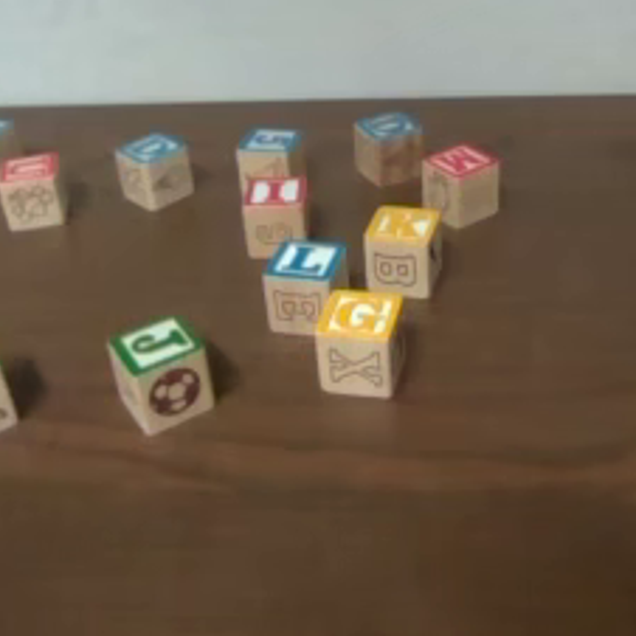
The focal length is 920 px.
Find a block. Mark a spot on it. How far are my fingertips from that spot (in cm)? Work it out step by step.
Where the fingertips would meet: at (363, 568), depth ~ 9.5 cm
Block: at (159, 367), depth ~ 34.3 cm
Ahead = object depth - fingertip depth = 34.3 - 9.5 = 24.8 cm
Right of the fingertips ~ -7.7 cm
Down from the fingertips ~ 1.6 cm
Straight-line distance = sqrt(ahead**2 + right**2 + down**2) = sqrt(24.8**2 + (-7.7)**2 + 1.6**2) = 26.0 cm
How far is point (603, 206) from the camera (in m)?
0.481
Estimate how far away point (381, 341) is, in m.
0.351
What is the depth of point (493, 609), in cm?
27.9
